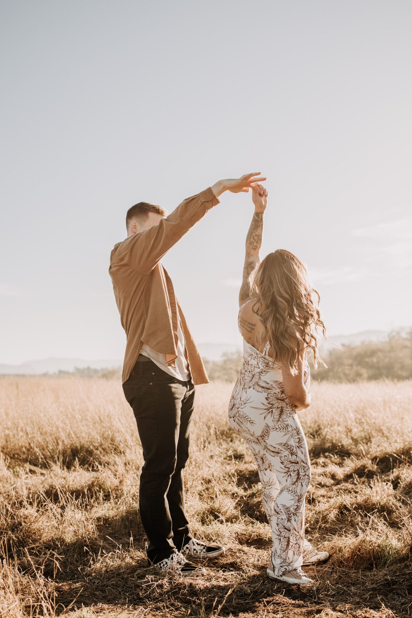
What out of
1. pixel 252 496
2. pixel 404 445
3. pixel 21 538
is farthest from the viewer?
pixel 404 445

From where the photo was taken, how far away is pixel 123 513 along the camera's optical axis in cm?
387

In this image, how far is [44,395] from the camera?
10.1m

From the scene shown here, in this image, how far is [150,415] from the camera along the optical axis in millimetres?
2918

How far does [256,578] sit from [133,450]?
2.78 meters

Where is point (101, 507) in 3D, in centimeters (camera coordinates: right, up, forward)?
(-93, -177, 403)

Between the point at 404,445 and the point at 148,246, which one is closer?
the point at 148,246

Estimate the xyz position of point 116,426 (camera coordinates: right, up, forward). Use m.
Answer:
(-1.18, -1.56, 6.02)

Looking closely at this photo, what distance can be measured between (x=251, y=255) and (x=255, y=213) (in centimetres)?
30

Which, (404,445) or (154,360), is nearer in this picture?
(154,360)

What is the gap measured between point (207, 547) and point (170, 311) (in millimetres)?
1712

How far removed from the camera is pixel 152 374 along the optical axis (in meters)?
2.96

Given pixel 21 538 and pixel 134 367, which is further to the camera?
pixel 21 538

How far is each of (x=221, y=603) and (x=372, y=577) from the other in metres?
1.05

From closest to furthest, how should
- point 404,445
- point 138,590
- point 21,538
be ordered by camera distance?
point 138,590 < point 21,538 < point 404,445

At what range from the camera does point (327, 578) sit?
283cm

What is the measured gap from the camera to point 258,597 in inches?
101

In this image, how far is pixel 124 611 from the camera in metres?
2.44

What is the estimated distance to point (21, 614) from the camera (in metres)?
2.13

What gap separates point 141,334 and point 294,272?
1.08 m

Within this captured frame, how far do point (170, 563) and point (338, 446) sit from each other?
3452 millimetres

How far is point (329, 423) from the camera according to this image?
20.9 feet

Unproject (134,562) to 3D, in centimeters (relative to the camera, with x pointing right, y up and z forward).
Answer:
(-49, -175, 311)
